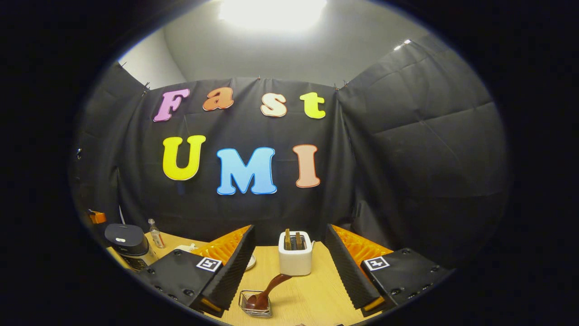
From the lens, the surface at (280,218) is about 84 centimeters away.
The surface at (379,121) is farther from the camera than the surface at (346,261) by 60 centimeters.
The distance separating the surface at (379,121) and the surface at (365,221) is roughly 69 centimeters.
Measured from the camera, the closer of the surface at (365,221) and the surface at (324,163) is the surface at (365,221).
